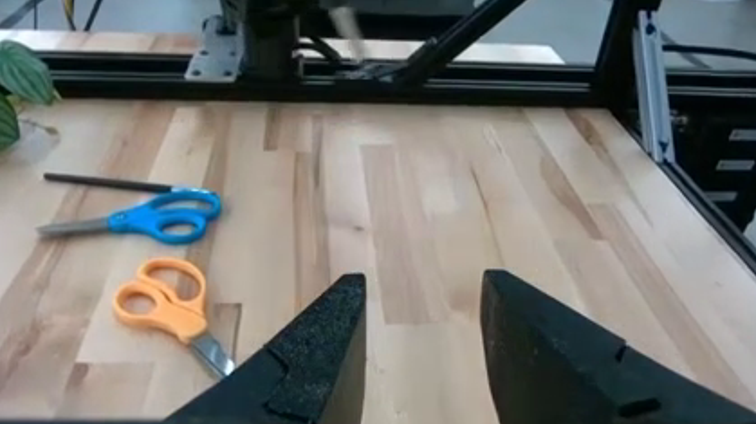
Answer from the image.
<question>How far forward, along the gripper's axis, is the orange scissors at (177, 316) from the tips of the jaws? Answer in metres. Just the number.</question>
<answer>0.199</answer>
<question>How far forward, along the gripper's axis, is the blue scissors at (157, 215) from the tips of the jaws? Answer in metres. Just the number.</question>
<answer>0.292</answer>
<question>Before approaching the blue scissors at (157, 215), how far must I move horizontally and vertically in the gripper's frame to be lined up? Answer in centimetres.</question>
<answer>16.4 to the left / 10.3 down</answer>
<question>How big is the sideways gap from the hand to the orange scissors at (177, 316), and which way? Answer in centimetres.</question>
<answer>12.3 to the left</answer>
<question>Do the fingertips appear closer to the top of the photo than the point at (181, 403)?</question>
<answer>yes</answer>
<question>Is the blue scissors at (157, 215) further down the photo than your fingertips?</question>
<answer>no</answer>
